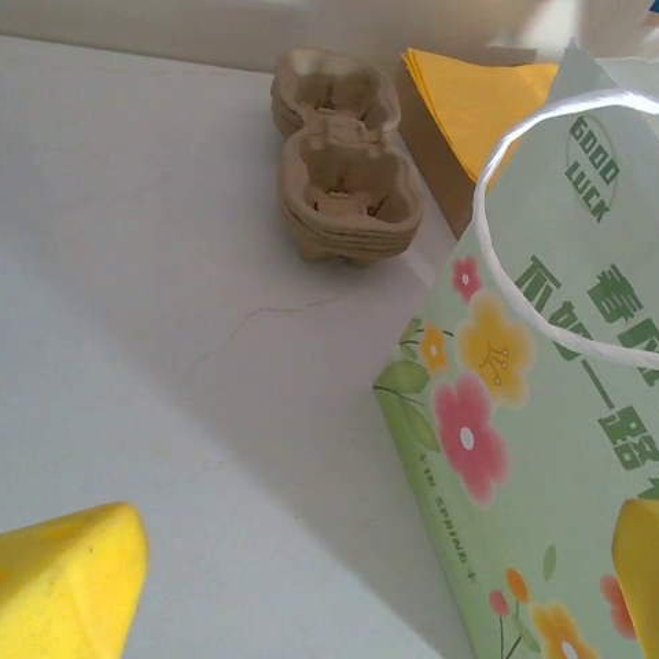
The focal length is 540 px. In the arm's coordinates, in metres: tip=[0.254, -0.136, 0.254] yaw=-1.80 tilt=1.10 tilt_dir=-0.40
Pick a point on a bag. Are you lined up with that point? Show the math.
Bag: at (548, 418)
Going straight down, the gripper lands at: (233, 651)
Offset right in the picture ≈ 0.103 m
Offset up in the picture ≈ 0.075 m
Picture right, in the arm's axes = (cos(yaw), sin(yaw)) = (cos(-1.80), sin(-1.80)) = (-0.227, -0.974)
Picture up, in the arm's axes = (-sin(yaw), cos(yaw)) = (0.974, -0.227)
Move = offset right × picture right + offset up × picture up = 0.103 × (-0.227, -0.974) + 0.075 × (0.974, -0.227) = (0.050, -0.117) m
New position = tip + move = (0.254, -0.136) + (0.050, -0.117) = (0.304, -0.253) m
Distance to move = √(0.050² + (-0.117)²) = 0.127 m
Lined up (within 0.02 m)? 0.127 ≥ 0.02, so no
